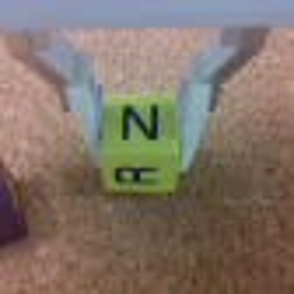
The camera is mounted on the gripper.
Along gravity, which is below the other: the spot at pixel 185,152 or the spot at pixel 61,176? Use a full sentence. The one that's lower is the spot at pixel 61,176.
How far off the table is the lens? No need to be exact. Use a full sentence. The lens's height over the table is 17 centimetres.
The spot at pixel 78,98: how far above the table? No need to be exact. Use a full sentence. Relative to the table, the height of the spot at pixel 78,98 is 6 centimetres.
